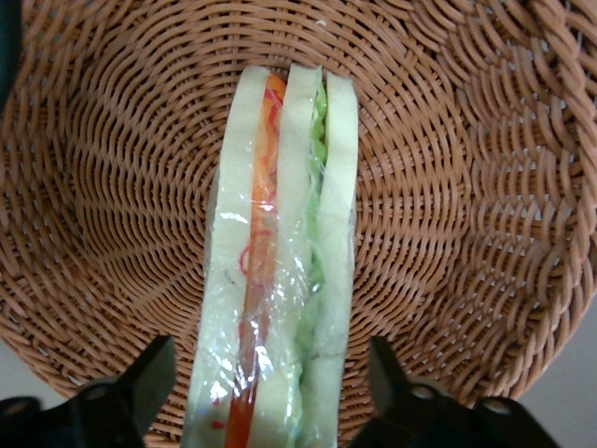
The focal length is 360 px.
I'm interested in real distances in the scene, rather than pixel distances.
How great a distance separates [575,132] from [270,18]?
130 millimetres

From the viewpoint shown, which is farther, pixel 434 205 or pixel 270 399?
pixel 434 205

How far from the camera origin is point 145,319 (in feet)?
0.741

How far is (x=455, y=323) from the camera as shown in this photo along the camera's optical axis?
0.186 meters

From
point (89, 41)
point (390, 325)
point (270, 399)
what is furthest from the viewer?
point (390, 325)

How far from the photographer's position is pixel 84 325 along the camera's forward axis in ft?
0.693

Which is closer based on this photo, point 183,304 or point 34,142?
point 34,142

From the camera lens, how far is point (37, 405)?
10.4 centimetres

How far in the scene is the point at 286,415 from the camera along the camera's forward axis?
0.103 m

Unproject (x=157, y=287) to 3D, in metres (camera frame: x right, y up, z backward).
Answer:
(-0.087, -0.036, -0.217)

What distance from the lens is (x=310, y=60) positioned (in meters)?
0.165

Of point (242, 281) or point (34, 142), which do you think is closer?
point (242, 281)

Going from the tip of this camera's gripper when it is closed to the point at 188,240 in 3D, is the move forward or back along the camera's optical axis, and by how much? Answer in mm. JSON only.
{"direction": "forward", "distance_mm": 40}

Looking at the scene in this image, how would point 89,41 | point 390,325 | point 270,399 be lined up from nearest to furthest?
1. point 270,399
2. point 89,41
3. point 390,325

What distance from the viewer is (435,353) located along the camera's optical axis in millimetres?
190

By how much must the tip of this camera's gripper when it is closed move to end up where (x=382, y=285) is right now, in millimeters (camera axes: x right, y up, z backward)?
(57, 21, -36)

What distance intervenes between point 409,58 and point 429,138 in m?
0.037

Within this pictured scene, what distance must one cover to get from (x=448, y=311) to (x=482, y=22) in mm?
133

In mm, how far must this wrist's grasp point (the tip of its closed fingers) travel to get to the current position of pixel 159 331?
103

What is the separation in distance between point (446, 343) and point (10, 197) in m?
0.237

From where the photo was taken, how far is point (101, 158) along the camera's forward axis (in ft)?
0.636

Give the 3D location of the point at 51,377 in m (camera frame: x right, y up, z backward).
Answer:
(-0.136, -0.081, -0.196)

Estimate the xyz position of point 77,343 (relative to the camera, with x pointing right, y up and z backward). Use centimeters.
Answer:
(-12.8, -6.5, -20.6)

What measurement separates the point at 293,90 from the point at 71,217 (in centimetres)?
15.5

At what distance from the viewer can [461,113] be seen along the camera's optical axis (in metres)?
0.166

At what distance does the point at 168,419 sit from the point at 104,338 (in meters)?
0.061

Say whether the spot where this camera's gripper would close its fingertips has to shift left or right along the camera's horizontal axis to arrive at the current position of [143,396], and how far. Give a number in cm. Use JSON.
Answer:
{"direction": "left", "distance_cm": 4.1}
